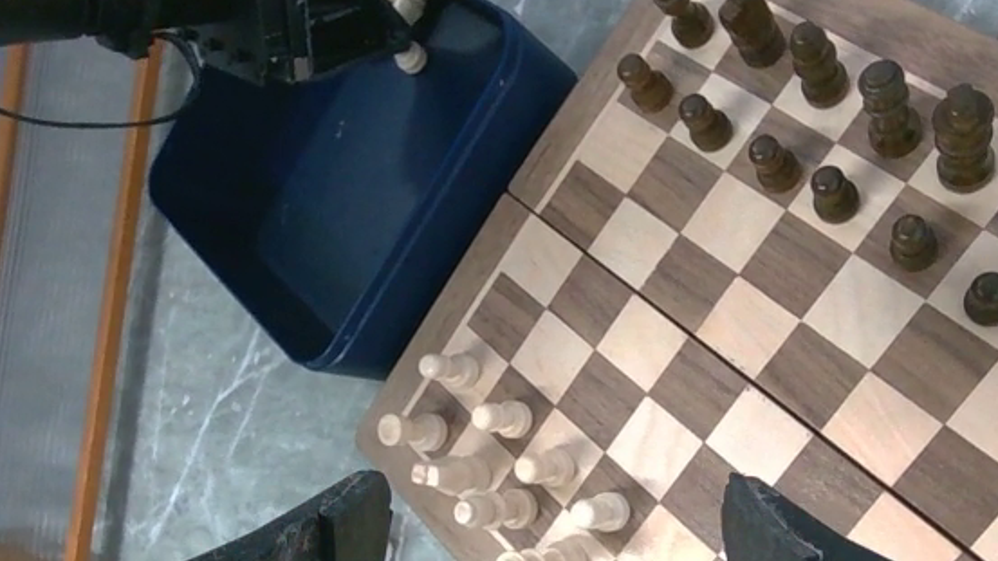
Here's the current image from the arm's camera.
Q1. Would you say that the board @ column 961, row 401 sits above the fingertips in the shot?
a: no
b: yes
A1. b

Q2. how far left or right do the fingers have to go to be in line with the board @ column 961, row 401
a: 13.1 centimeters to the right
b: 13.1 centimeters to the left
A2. a

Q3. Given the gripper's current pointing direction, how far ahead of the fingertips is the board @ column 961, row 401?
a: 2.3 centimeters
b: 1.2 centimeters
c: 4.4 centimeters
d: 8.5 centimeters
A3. d

